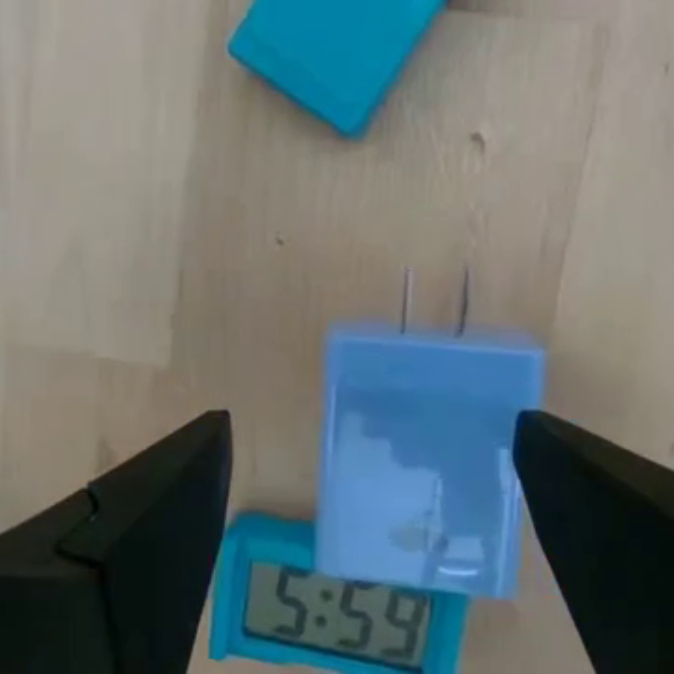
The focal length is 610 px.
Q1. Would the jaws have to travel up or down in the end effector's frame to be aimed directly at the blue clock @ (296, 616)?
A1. Down

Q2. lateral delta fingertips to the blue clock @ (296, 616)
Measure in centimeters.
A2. Left: 1.7 cm

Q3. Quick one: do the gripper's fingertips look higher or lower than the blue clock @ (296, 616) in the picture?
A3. Higher

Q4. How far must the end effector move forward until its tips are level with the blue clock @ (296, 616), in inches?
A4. Approx. 0.7 in

